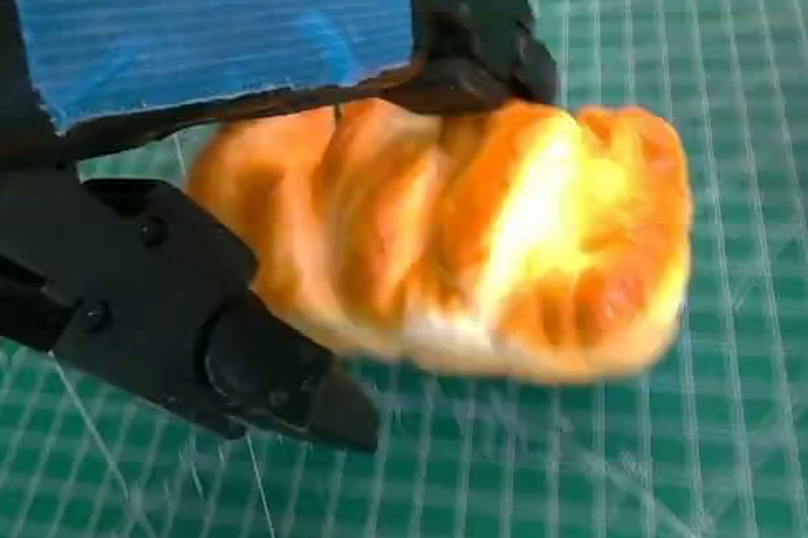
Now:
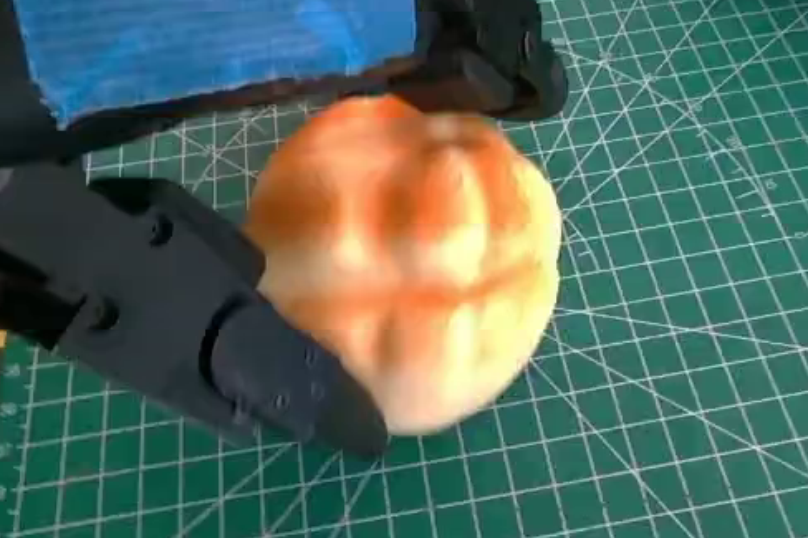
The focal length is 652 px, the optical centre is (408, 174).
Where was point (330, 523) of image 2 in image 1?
out of view
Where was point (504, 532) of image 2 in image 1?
out of view
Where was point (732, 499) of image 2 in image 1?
out of view
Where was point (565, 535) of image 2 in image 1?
out of view
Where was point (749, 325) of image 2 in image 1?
out of view
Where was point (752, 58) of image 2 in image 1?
out of view
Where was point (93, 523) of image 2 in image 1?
out of view
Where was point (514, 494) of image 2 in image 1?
out of view
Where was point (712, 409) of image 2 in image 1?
out of view
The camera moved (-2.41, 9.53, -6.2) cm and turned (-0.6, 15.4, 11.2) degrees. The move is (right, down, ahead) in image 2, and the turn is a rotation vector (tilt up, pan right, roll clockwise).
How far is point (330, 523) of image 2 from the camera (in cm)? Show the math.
Same point in image 1: out of view, so can't triangulate
Estimated depth ≈ 14.6 cm
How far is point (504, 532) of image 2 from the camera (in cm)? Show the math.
Same point in image 1: out of view, so can't triangulate
Estimated depth ≈ 14.3 cm
